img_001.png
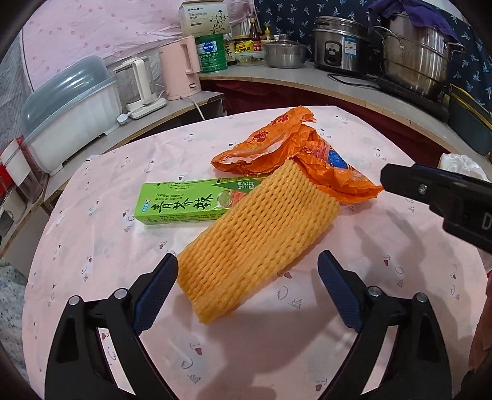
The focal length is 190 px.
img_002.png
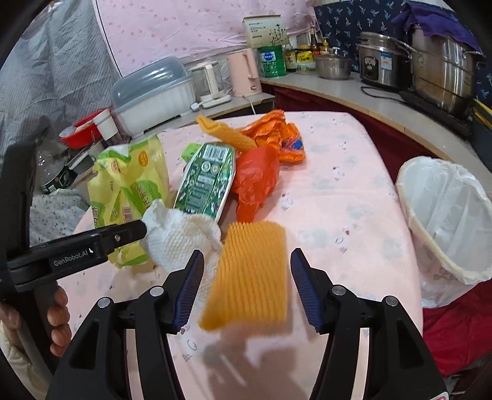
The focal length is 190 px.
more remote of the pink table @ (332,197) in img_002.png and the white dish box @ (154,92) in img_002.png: the white dish box
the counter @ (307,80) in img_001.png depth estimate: 449 millimeters
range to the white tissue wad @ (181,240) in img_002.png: 168 millimeters
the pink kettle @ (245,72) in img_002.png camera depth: 728 millimeters
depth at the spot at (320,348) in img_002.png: 123 millimeters
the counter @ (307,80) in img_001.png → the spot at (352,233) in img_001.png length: 485 millimeters
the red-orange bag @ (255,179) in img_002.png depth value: 219 millimeters
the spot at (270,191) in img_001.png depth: 147 millimeters
